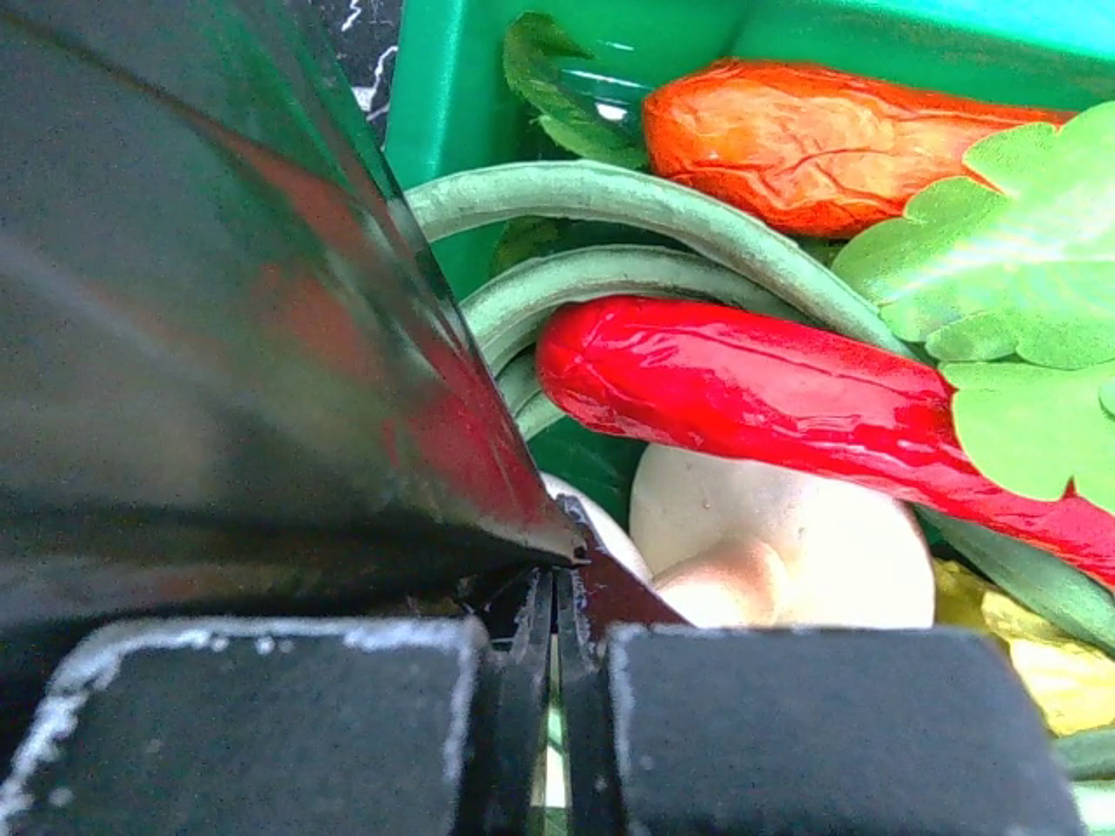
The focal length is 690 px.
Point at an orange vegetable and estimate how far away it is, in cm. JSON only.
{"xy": [823, 152], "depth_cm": 13.5}
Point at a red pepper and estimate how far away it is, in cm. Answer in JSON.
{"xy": [694, 375], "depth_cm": 13.6}
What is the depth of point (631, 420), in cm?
14.4
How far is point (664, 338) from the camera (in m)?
0.139
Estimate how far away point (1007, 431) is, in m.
0.110
